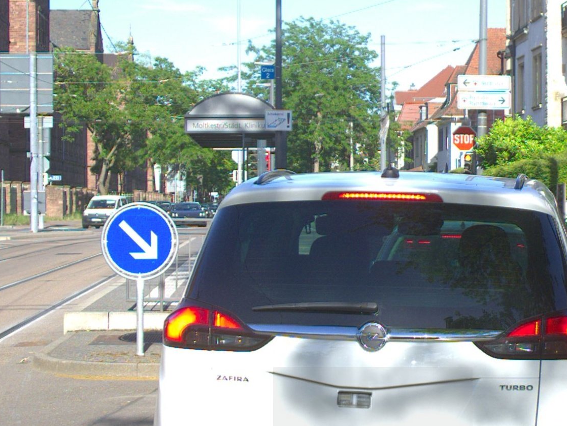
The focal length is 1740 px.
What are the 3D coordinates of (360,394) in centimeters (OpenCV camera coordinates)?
(28, 66, 636)

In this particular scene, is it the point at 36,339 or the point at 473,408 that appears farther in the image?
the point at 36,339

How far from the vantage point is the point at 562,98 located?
2628 inches

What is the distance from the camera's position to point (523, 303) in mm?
6215

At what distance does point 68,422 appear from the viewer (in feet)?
38.7

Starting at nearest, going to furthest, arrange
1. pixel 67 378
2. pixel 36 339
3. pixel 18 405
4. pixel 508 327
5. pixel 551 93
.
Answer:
pixel 508 327 → pixel 18 405 → pixel 67 378 → pixel 36 339 → pixel 551 93

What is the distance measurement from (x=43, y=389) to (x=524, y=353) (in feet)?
26.2

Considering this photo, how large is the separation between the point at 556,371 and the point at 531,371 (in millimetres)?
91

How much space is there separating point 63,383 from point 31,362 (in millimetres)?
1303

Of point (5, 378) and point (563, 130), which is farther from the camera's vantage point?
point (563, 130)

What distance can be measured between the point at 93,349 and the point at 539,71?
195ft

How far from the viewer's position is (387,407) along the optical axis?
251 inches

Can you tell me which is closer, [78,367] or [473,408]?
[473,408]

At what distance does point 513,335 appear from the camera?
637 centimetres

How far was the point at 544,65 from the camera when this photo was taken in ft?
233

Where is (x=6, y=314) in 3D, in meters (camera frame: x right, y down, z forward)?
(-3.57, 1.30, 22.62)

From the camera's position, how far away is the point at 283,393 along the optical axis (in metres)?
6.29

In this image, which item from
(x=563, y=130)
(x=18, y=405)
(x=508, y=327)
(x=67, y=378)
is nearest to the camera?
(x=508, y=327)

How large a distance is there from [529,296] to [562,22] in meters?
62.0

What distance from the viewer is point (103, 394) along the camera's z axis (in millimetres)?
13471

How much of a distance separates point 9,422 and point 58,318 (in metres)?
10.1

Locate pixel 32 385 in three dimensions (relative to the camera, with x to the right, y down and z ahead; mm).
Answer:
(-2050, 1399, 14324)

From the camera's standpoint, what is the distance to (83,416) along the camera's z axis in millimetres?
12280
